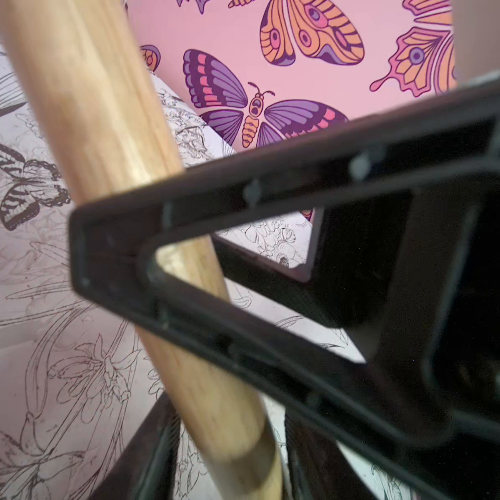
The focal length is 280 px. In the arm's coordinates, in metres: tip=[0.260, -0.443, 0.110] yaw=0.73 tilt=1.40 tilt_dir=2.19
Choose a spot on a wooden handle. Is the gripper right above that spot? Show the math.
Wooden handle: pixel (68, 42)
Going straight down, the gripper lands at: (130, 481)
Offset right in the picture ~ -0.075 m
Offset up in the picture ~ 0.014 m
Picture right, in the arm's axes = (cos(yaw), sin(yaw)) = (cos(0.73), sin(0.73)) = (0.745, 0.667)
Picture up, in the arm's axes = (-sin(yaw), cos(yaw)) = (-0.667, 0.745)
Move = offset right * picture right + offset up * picture up = -0.075 * (0.745, 0.667) + 0.014 * (-0.667, 0.745) = (-0.065, -0.040) m
New position = tip + move = (0.260, -0.443) + (-0.065, -0.040) = (0.195, -0.483) m
Length of the move = sqrt((-0.065)**2 + (-0.040)**2) = 0.076 m
Lined up (within 0.02 m)? 0.076 >= 0.02, so no
